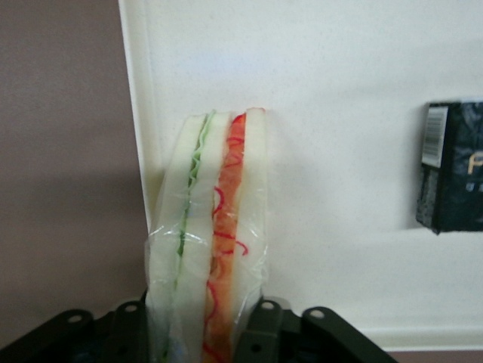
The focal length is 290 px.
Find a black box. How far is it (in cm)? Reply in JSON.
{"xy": [453, 167], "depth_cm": 15.9}
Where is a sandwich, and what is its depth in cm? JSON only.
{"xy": [215, 228], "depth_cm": 11.7}
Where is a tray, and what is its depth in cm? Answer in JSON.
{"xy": [339, 113], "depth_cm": 17.8}
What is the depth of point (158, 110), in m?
0.180
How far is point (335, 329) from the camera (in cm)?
10.1
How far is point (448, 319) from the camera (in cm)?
20.9
